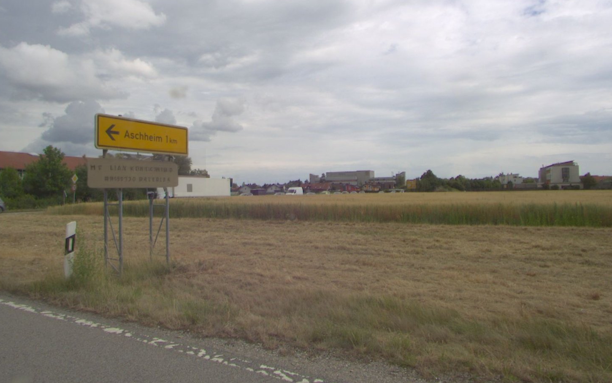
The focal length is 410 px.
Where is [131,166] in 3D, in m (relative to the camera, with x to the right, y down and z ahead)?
(-3.30, -0.45, 7.58)

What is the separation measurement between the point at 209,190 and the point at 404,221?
48983mm

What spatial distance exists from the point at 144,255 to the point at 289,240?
4.40 meters

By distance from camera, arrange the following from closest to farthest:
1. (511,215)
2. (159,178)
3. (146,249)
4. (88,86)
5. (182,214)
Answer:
(88,86), (159,178), (146,249), (511,215), (182,214)

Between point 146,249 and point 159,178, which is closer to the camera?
point 159,178

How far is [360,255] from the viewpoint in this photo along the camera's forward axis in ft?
35.0

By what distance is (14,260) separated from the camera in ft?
30.8

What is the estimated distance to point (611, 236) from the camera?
1433cm

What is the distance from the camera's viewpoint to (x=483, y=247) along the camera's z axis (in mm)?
11379

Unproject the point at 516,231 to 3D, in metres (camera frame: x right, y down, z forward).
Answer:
(7.71, 1.42, 15.83)

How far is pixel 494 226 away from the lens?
56.8 ft

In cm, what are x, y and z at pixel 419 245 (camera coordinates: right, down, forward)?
(313, 143, 1179)

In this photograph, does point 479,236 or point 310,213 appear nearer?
point 479,236

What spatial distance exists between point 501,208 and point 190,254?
1464 centimetres

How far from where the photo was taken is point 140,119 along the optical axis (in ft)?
26.5

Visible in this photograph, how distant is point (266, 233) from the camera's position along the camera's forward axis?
49.5 feet

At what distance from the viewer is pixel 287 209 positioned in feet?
75.5

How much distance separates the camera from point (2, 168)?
205ft

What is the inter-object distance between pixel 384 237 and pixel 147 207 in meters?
18.5

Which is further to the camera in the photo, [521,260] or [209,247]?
[209,247]

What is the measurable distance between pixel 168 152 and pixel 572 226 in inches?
637

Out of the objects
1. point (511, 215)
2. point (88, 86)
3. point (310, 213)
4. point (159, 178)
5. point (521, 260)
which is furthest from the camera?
point (310, 213)

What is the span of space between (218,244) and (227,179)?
5737 centimetres
